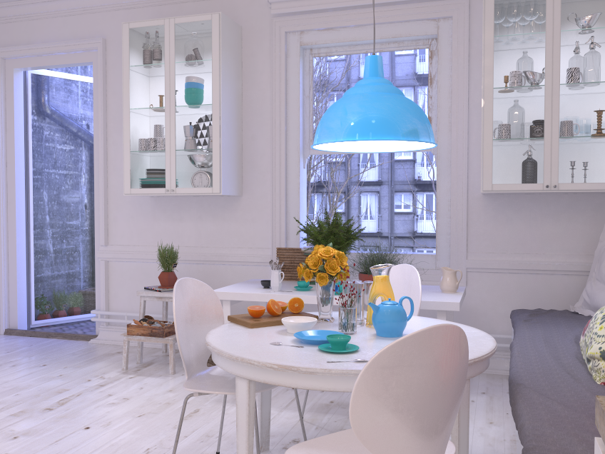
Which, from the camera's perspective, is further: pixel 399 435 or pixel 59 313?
pixel 59 313

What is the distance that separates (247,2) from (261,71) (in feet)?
1.80

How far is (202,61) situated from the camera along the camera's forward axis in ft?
15.0

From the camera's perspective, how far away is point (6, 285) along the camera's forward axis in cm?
566

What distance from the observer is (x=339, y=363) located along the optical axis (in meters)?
2.05

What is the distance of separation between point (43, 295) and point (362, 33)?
379cm

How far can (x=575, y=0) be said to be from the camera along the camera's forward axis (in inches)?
152

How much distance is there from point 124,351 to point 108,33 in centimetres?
265

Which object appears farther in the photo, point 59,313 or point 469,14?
point 59,313

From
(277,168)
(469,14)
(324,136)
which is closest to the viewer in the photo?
(324,136)

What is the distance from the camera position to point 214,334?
2523mm

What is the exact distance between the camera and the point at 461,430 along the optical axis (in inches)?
84.6

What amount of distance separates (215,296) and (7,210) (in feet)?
12.1

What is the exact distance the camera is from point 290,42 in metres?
4.84

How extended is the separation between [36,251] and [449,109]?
12.9 feet

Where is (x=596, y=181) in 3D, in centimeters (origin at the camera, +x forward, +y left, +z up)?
(385, -177, 27)

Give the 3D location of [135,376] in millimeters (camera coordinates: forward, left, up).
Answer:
(4249, 1133, -1012)

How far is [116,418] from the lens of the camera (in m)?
3.39

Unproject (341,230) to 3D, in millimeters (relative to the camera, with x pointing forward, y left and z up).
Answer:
(4121, -252, -21)

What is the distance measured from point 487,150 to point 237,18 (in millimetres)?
2211

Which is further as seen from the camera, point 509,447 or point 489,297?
point 489,297

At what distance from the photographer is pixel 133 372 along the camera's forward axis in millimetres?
4338

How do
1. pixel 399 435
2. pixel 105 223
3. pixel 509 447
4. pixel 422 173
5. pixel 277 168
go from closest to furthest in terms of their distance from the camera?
pixel 399 435 < pixel 509 447 < pixel 277 168 < pixel 105 223 < pixel 422 173
